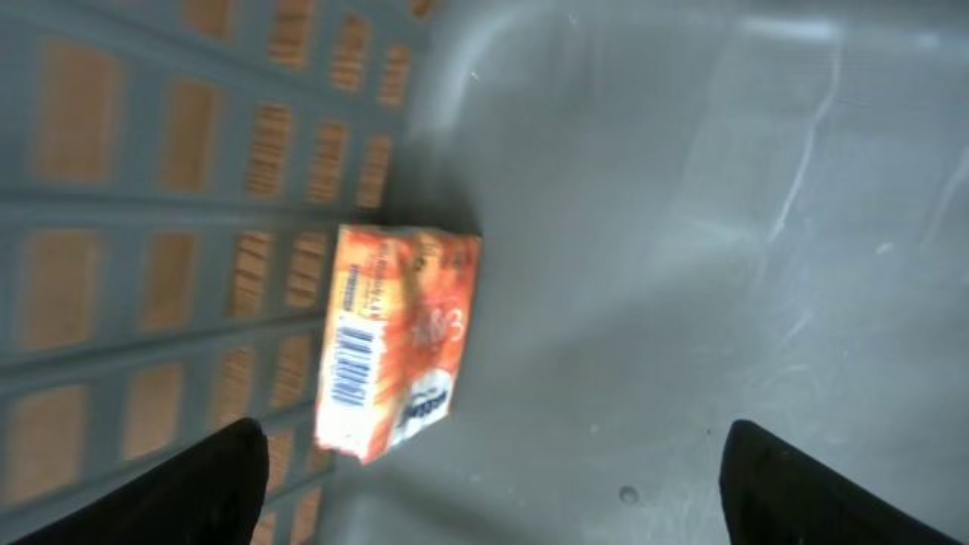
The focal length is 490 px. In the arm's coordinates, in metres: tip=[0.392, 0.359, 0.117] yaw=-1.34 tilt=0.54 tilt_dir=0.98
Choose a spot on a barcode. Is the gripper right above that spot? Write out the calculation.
Barcode: pixel (355, 355)
Where the gripper would land: (579, 348)
Offset right in the picture ≈ -0.061 m
Offset up in the picture ≈ 0.003 m
Picture right, in the arm's axes = (cos(yaw), sin(yaw)) = (cos(-1.34), sin(-1.34)) = (0.229, -0.973)
Picture up, in the arm's axes = (-sin(yaw), cos(yaw)) = (0.973, 0.229)
Move = offset right · picture right + offset up · picture up = -0.061 · (0.229, -0.973) + 0.003 · (0.973, 0.229) = (-0.011, 0.060) m
Target = tip + move = (0.392, 0.359) + (-0.011, 0.060) = (0.381, 0.419) m
Distance to move = √((-0.011)² + 0.060²) = 0.061 m
Lined up (within 0.02 m)? 0.061 ≥ 0.02, so no
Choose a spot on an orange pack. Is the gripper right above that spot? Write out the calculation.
Orange pack: pixel (405, 270)
Where the gripper would land: (579, 348)
Offset right in the picture ≈ -0.048 m
Offset up in the picture ≈ 0.030 m
Picture right, in the arm's axes = (cos(yaw), sin(yaw)) = (cos(-1.34), sin(-1.34)) = (0.229, -0.973)
Picture up, in the arm's axes = (-sin(yaw), cos(yaw)) = (0.973, 0.229)
Move = offset right · picture right + offset up · picture up = -0.048 · (0.229, -0.973) + 0.030 · (0.973, 0.229) = (0.018, 0.054) m
Target = tip + move = (0.392, 0.359) + (0.018, 0.054) = (0.410, 0.413) m
Distance to move = √(0.018² + 0.054²) = 0.057 m
Lined up (within 0.02 m)? 0.057 ≥ 0.02, so no
